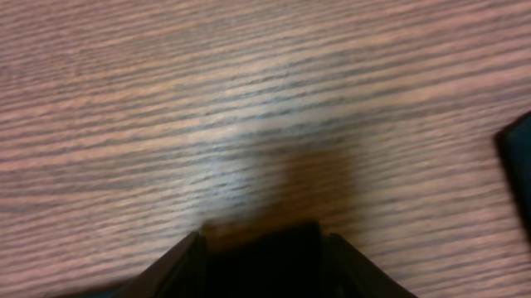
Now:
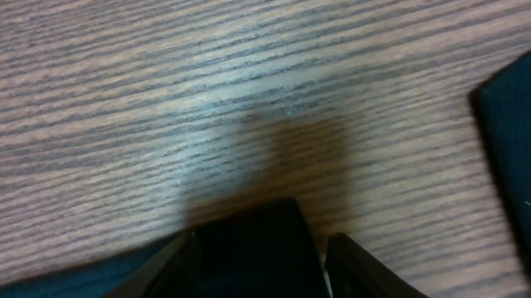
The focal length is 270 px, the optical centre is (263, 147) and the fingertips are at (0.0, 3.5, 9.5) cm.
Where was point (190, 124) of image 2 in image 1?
[219, 154]
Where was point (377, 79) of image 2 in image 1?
[401, 118]
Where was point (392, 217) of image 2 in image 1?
[417, 257]
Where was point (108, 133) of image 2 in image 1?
[140, 159]
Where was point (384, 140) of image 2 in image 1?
[409, 178]
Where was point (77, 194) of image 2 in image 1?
[106, 216]
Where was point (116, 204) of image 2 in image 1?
[141, 229]
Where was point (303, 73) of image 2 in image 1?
[330, 110]
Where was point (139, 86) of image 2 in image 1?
[174, 115]
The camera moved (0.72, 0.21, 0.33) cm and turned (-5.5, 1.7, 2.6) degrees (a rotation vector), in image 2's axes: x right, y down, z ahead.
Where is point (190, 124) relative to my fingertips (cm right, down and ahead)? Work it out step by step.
Match in image 1: (219, 154)
Lens distortion: small
With the camera's turn undone = (219, 154) rotated by (5.5, -1.7, -2.6) degrees = (210, 130)
Shift in x = 210 - 190 = 20 px
Pixels from centre = 210 - 263 = -53 px
Depth = (focal length × move right - pixels from centre × move ahead) / shift = (270 × 0.72 - (-53) × 0.33) / 20 = (194.4 - (-17.49)) / 20 = 211.89 / 20 = 10.6 cm
Right of the camera = (x - centre x) × depth / focal length = (190 - 263) × 10.6 / 270 = -2.9 cm
Down from the camera = (y - centre y) × depth / focal length = (124 - 147) × 10.6 / 270 = -0.9 cm
Offset = (right, down, depth) - fingertips = (-2.9, -0.9, 10.6) - (0.0, 3.5, 9.5) = (-2.9, -4.4, 1.1) cm
Between the fingers? no
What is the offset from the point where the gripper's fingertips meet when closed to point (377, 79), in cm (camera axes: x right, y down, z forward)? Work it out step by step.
Match in image 1: (401, 118)
Lens distortion: small, but the parallax is too slight for a reliable depth
Estimated depth ≈ 10.0 cm
Right of the camera = (x - centre x) × depth / focal length = (377 - 263) × 10.0 / 270 = 4.2 cm
Down from the camera = (y - centre y) × depth / focal length = (79 - 147) × 10.0 / 270 = -2.5 cm
Offset = (right, down, depth) - fingertips = (4.2, -2.5, 10.0) - (0.0, 3.5, 9.5) = (4.2, -6.0, 0.5) cm
Between the fingers? no
